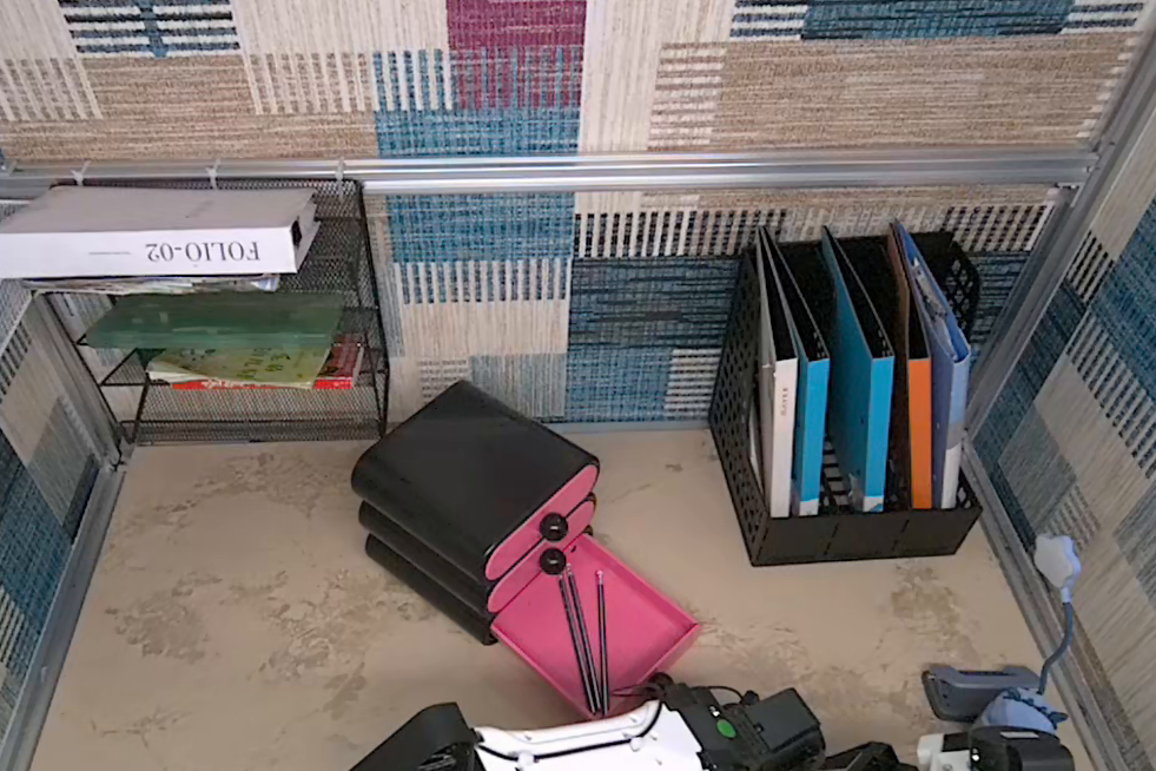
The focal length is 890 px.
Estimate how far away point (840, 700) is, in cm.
97.2
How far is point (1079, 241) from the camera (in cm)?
101.6
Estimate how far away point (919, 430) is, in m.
0.948
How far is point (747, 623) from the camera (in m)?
1.031
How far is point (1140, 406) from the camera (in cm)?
93.5
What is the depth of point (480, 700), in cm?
97.0
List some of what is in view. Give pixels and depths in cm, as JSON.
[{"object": "black pink drawer unit", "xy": [494, 536], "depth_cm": 88.6}, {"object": "pink bottom drawer", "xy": [646, 625], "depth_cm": 101.9}, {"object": "pink middle drawer", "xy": [523, 571], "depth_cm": 94.8}, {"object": "pink top drawer", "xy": [553, 511], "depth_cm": 92.9}, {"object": "orange binder", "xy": [911, 402], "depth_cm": 91.6}, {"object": "dark blue binder", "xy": [944, 335], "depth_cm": 90.0}]
